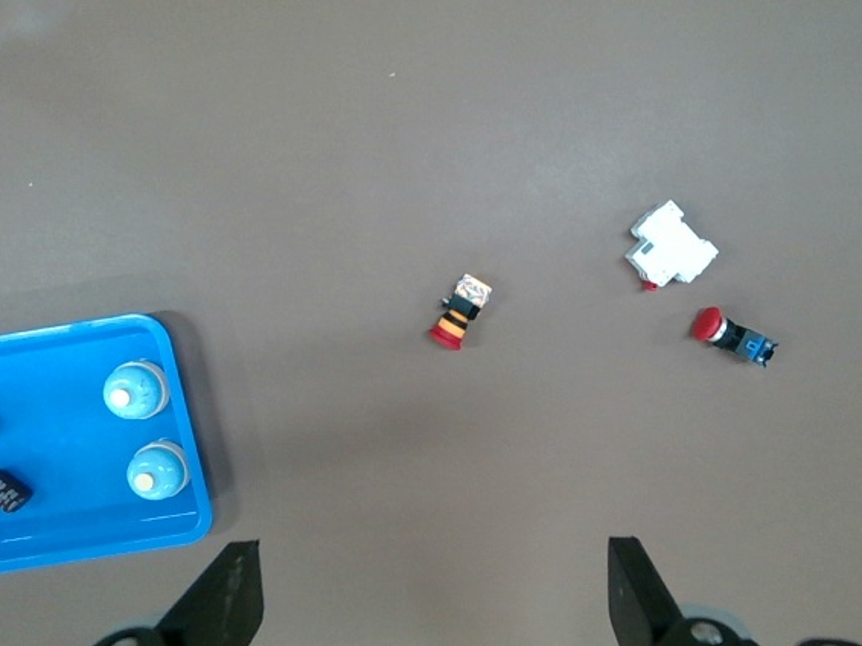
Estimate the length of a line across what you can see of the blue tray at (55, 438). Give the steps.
True size: about 26.4 cm
Edge pixels: (64, 325), (100, 556)
Size in the image = sqrt((100 - 64)^2 + (556 - 325)^2) = 234 px
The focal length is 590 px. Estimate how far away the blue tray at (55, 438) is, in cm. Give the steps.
Distance = focal length * true size / size in the image = 590 * 26.4 / 234 = 66.6 cm
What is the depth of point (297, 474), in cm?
67.0
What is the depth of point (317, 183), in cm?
62.0
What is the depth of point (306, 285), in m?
0.637
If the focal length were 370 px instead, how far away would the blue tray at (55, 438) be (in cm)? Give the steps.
Distance = focal length * true size / size in the image = 370 * 26.4 / 234 = 41.7 cm
